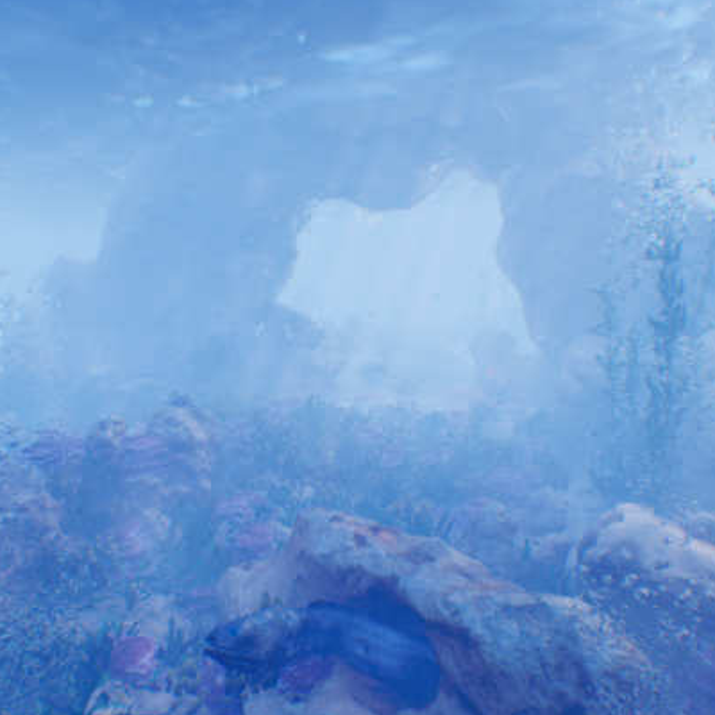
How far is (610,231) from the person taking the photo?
22.2 m

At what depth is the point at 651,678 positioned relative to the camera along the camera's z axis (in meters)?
6.91

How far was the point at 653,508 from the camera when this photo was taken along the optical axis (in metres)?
13.3

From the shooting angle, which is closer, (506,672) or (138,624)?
(506,672)

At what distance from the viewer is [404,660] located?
821 centimetres

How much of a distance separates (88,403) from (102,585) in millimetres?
14663

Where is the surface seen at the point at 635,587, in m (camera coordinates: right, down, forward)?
(4.15, 3.49, 8.81)

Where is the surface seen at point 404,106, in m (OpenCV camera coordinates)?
(1.64, -9.32, 22.28)

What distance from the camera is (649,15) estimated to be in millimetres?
17416

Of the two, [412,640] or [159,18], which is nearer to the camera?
[412,640]

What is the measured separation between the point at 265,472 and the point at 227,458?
1.25 m

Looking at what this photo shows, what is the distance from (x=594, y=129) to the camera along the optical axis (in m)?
23.6

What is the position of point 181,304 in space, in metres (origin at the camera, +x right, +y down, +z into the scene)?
(-8.39, -2.44, 26.55)

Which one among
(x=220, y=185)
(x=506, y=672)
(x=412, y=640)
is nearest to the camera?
(x=506, y=672)

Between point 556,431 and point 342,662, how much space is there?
1509 cm

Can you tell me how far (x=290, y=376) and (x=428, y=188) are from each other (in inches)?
437

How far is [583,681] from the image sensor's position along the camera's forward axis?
662 cm

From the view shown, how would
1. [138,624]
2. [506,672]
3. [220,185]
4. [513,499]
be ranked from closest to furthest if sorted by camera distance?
[506,672]
[138,624]
[513,499]
[220,185]

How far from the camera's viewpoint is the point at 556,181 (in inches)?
921

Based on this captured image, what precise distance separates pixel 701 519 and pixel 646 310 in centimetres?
1378

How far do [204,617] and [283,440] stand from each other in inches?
219

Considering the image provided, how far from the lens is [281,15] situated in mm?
14795

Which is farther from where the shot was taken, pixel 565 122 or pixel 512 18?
pixel 565 122
